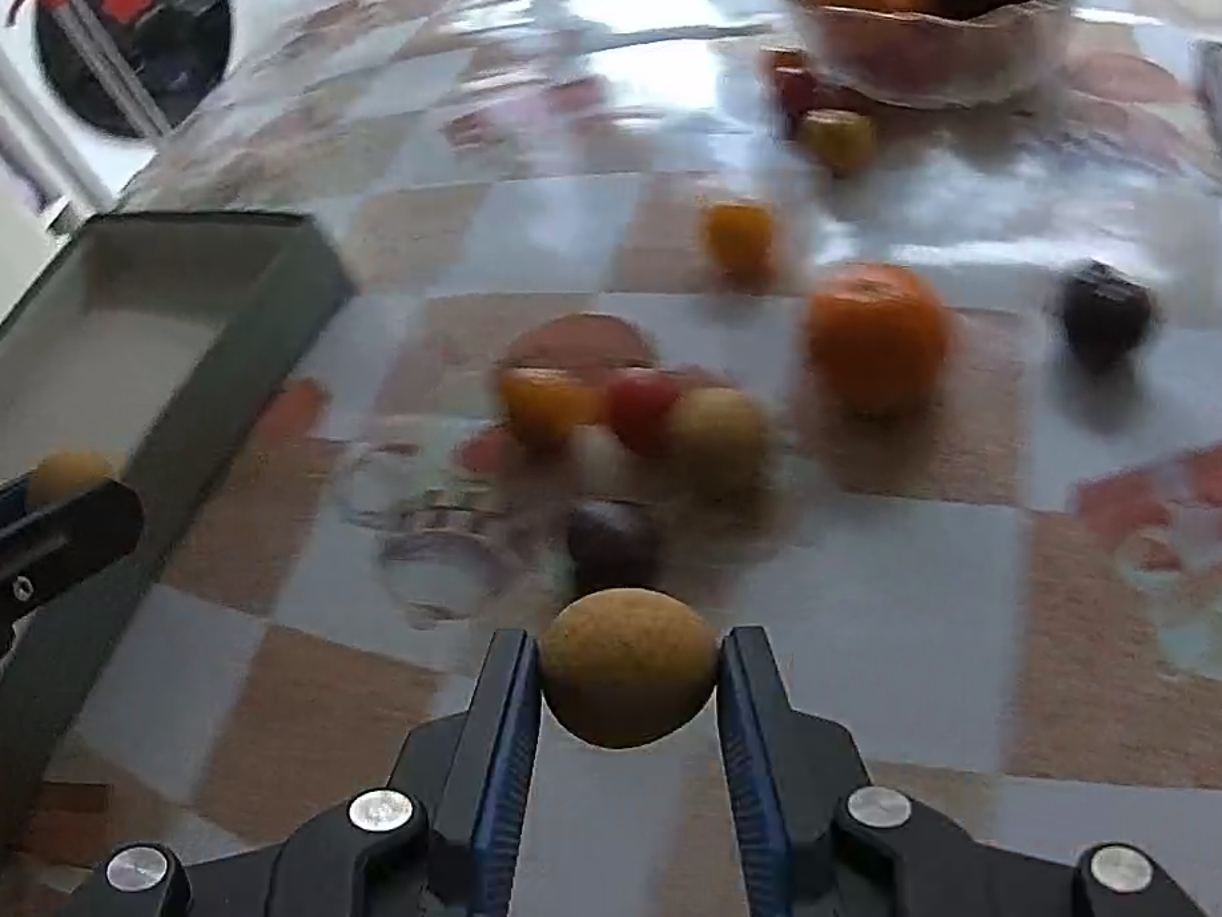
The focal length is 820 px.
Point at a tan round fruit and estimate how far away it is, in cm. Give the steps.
Position in the image: (626, 660)
Endpoints: (628, 588), (628, 747)
Span in pixels = 747 - 588 = 159 px
Physical span ~ 2.3 cm
Depth = focal length * physical span / span in pixels = 820 * 2.3 / 159 = 11.9 cm
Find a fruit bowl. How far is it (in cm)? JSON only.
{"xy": [899, 60], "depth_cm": 25.2}
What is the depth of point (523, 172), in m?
0.31
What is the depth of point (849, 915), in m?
0.07
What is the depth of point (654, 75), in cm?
32.9
